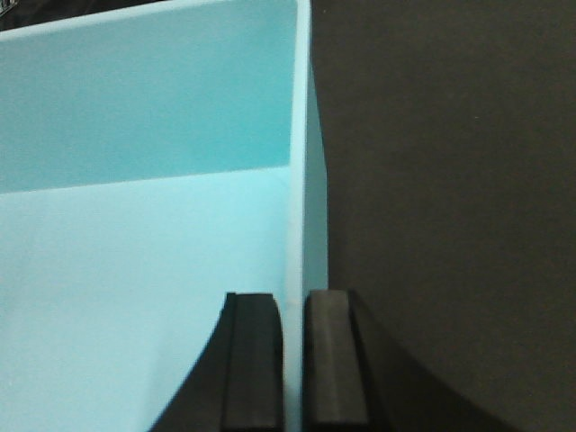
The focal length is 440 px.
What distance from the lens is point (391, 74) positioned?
62.9 cm

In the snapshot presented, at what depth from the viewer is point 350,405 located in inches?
3.25

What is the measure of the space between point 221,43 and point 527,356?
0.348m

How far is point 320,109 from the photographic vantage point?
61.1 cm

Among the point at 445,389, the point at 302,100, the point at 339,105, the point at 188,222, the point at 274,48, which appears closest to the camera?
the point at 445,389

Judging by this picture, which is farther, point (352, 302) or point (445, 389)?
point (352, 302)

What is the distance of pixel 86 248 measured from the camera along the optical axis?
0.813ft

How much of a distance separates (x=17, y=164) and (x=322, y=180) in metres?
0.177

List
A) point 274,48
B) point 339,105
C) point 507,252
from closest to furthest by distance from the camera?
point 274,48 < point 507,252 < point 339,105

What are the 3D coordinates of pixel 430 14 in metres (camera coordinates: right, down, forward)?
(0.223, -0.291, 0.696)

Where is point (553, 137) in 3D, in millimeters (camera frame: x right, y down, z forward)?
(303, -74, 510)

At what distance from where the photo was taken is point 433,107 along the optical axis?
22.63 inches

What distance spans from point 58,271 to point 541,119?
52.8 cm

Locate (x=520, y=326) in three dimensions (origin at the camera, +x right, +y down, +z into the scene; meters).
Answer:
(0.204, 0.108, 0.392)

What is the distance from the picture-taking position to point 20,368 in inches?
9.07

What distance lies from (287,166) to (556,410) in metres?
0.290

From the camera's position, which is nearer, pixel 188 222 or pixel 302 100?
pixel 302 100

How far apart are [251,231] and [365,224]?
10.20 inches

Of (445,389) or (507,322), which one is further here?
(507,322)

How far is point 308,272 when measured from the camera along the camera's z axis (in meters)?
0.140

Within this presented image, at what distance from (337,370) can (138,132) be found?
0.206 metres

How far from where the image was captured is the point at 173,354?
9.38 inches

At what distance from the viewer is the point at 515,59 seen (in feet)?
1.966
